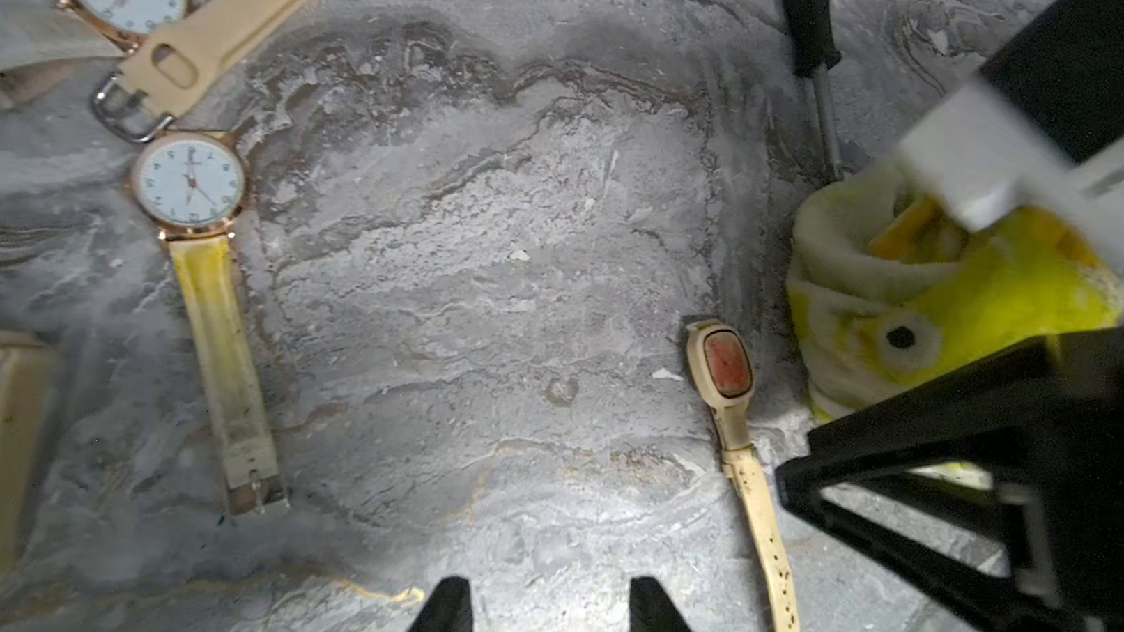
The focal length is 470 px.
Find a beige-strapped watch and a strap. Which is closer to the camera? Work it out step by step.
Beige-strapped watch: pixel (715, 349), depth ≈ 20.6 cm
Strap: pixel (241, 433), depth ≈ 14.2 cm
Comparison: 14.2 < 20.6
Closer: strap
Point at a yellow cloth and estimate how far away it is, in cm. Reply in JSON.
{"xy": [892, 322], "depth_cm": 19.5}
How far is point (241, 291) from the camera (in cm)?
15.6
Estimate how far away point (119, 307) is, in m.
0.144
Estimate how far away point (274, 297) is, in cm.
15.9
